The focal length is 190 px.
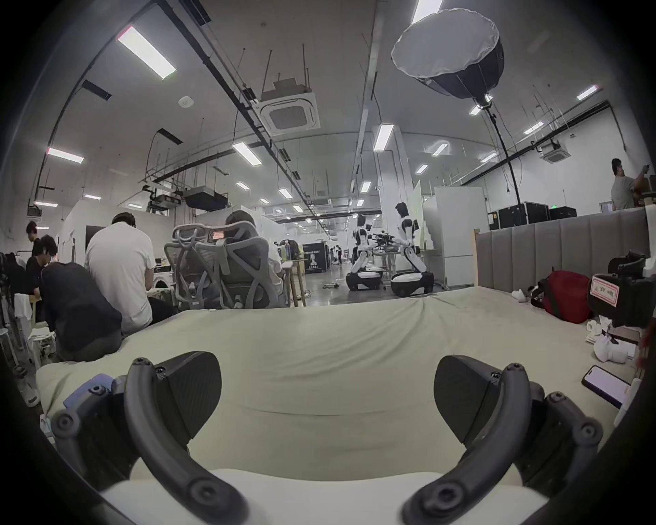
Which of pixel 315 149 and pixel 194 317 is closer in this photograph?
pixel 194 317

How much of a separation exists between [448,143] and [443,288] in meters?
6.190

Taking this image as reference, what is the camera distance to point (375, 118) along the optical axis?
489.3 cm

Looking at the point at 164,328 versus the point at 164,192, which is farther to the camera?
the point at 164,192

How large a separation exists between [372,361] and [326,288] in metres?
4.122

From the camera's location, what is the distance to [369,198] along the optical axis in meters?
7.334

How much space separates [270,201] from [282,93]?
581.6cm

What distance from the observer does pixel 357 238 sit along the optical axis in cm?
385.6

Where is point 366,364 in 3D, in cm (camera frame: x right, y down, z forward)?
(9.3, 25.3, 43.5)

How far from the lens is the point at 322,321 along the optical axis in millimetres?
813

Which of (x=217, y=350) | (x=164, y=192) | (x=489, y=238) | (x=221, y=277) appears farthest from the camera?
(x=164, y=192)

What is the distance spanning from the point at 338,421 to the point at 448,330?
0.472 m

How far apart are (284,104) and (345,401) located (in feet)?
11.662

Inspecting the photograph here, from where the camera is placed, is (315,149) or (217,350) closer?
(217,350)

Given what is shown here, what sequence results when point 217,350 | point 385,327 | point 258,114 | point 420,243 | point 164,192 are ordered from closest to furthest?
point 217,350, point 385,327, point 258,114, point 420,243, point 164,192

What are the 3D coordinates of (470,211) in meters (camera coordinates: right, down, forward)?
(2.417, -0.880, 2.682)

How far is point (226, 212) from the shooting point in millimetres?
6554

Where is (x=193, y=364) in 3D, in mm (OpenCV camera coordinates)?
(-59, 44, 64)

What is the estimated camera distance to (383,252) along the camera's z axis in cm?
383.9

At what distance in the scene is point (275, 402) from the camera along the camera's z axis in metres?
0.313

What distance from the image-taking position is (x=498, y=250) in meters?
0.812

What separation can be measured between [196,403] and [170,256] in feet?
5.941

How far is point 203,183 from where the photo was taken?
19.573 feet
